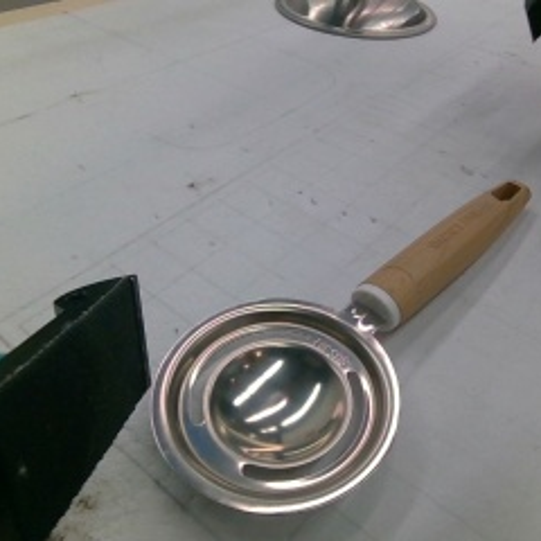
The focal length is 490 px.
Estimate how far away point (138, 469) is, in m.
0.14
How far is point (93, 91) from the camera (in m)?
0.30
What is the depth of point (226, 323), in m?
0.17
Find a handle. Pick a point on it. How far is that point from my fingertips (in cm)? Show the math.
Where the fingertips would meet: at (371, 303), depth: about 11.4 cm
Handle: at (406, 282), depth: about 17.6 cm
Ahead = object depth - fingertip depth = 17.6 - 11.4 = 6.2 cm
Right of the fingertips: about 1.8 cm
Down from the fingertips: about -0.3 cm
Straight-line distance = sqrt(ahead^2 + right^2 + down^2) = sqrt(6.2^2 + 1.8^2 + (-0.3)^2) = 6.5 cm
